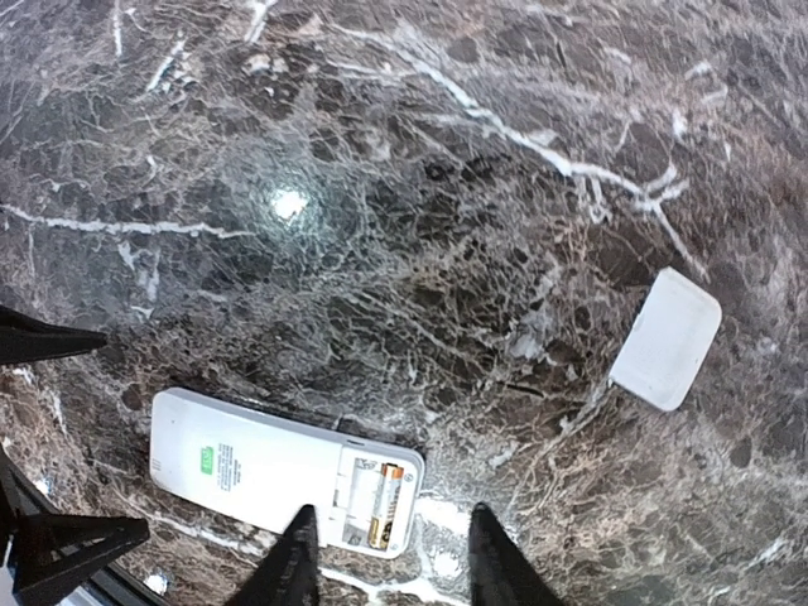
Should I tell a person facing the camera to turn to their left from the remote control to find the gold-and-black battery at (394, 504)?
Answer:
Yes.
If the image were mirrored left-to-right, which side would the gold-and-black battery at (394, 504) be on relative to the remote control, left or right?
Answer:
Left.
